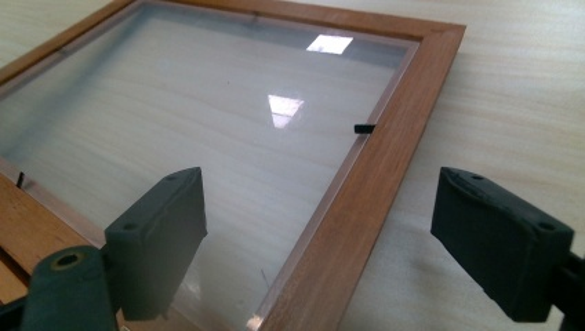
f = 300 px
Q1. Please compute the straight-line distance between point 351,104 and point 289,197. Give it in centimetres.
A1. 6 cm.

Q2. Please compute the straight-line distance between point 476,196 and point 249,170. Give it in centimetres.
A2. 11 cm.

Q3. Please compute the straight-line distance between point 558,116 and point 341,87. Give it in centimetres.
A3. 10 cm.

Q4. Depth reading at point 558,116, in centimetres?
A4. 14 cm.

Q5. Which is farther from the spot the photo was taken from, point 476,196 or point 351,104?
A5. Point 351,104.

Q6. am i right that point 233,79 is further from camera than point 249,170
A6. Yes.

